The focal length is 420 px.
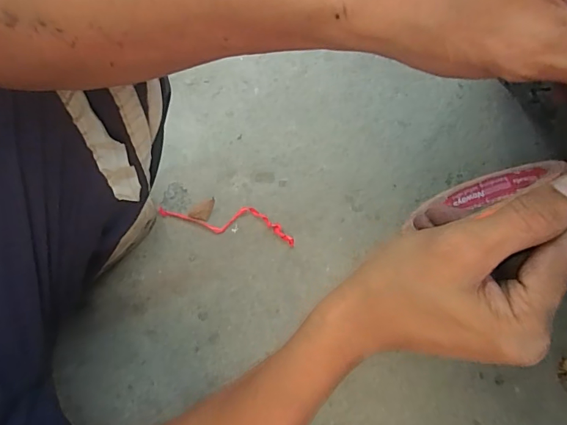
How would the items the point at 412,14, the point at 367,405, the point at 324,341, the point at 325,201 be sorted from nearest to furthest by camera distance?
1. the point at 412,14
2. the point at 324,341
3. the point at 367,405
4. the point at 325,201

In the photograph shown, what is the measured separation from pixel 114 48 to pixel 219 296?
0.460 m

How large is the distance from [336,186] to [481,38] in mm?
489

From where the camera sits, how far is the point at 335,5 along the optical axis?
18.2 cm

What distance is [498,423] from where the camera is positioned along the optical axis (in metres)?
0.583

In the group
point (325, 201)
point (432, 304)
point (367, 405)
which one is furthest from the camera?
point (325, 201)

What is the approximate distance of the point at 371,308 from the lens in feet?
0.704

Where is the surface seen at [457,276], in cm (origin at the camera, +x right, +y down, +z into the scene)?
(8.0, 2.9, 19.4)

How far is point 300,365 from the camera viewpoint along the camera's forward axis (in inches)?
8.88

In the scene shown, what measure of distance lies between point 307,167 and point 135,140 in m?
0.393

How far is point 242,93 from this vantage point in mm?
682

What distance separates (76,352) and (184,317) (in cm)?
16.2

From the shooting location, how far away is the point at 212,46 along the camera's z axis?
20.9cm

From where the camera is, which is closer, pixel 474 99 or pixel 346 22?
pixel 346 22

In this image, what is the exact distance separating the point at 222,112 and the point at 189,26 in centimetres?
48.6

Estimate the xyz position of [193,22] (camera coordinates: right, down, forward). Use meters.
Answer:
(-0.043, -0.090, 0.198)

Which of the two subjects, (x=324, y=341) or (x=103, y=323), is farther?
(x=103, y=323)

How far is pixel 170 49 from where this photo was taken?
210mm

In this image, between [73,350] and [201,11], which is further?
[73,350]

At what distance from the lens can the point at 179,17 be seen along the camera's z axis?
19.6cm

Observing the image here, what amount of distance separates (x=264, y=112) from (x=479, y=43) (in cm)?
52.5

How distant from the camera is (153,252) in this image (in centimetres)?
63.0

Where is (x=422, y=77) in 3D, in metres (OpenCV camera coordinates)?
(0.227, -0.221, 0.692)
